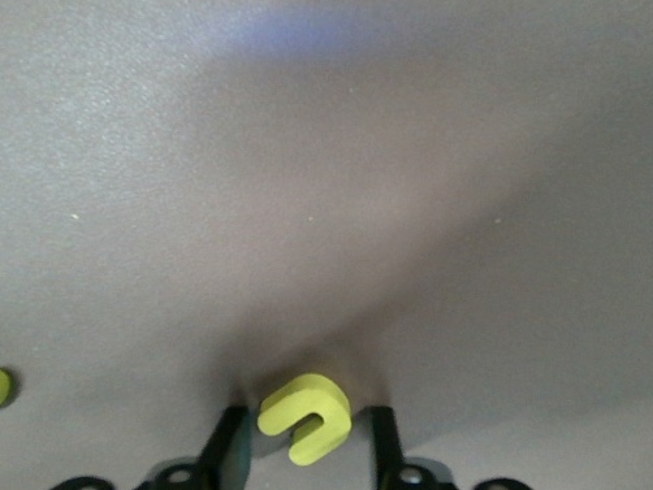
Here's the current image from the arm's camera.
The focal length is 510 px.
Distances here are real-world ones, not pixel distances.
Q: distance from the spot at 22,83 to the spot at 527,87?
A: approx 13 cm
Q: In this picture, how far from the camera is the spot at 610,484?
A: Somewhere near 16 cm.
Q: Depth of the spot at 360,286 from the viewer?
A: I'd estimate 14 cm.
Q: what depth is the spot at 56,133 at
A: Roughly 13 cm from the viewpoint.
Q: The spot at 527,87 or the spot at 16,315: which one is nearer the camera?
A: That would be the spot at 527,87.
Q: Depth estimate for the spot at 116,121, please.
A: Approximately 13 cm.
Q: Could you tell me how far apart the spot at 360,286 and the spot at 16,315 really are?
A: Looks like 10 cm.
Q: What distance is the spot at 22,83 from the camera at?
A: Roughly 13 cm.
